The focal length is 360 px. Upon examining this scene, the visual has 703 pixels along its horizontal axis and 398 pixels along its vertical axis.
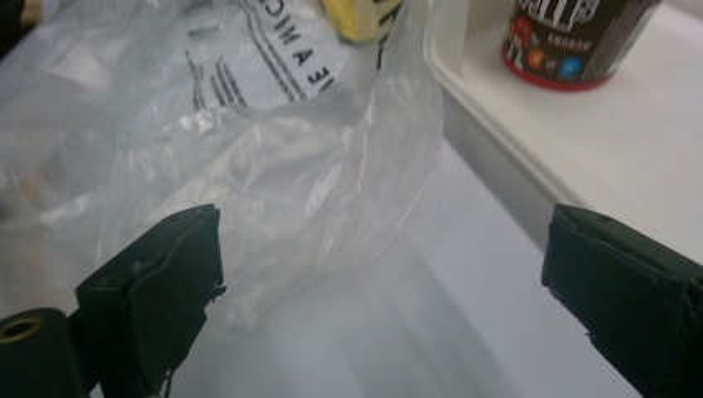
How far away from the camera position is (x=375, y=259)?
0.497ft

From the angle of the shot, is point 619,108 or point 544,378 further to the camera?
point 619,108

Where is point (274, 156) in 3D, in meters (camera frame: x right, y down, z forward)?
(-0.032, -0.017, 0.151)

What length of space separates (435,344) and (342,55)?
179mm

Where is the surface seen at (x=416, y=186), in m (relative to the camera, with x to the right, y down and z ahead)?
(0.025, -0.005, 0.137)

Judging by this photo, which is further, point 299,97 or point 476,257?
point 299,97

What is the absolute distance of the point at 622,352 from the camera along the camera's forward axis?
7.1 cm

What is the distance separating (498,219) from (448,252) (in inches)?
1.13

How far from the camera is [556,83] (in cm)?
19.6

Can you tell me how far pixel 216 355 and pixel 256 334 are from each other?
16 millimetres

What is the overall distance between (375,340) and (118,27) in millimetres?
202

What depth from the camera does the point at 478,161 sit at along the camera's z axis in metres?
0.18

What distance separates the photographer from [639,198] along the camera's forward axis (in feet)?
0.53

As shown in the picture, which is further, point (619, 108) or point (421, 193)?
point (619, 108)

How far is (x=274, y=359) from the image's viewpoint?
133mm

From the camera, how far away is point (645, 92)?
0.20 metres

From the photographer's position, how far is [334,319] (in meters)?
0.14
